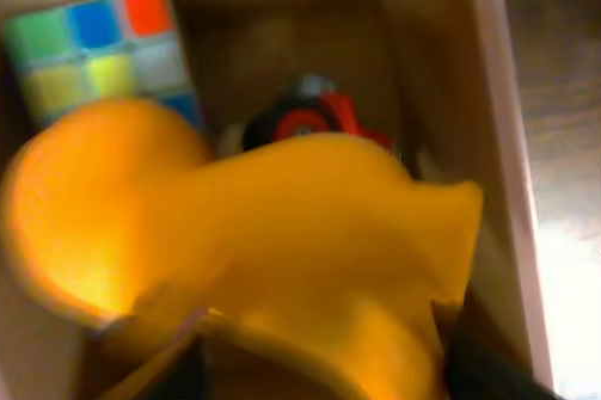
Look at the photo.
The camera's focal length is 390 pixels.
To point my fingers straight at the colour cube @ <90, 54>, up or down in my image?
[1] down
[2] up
2
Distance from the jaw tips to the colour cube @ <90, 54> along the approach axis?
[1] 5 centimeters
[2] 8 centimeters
2
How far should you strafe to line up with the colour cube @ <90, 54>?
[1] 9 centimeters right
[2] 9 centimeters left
2
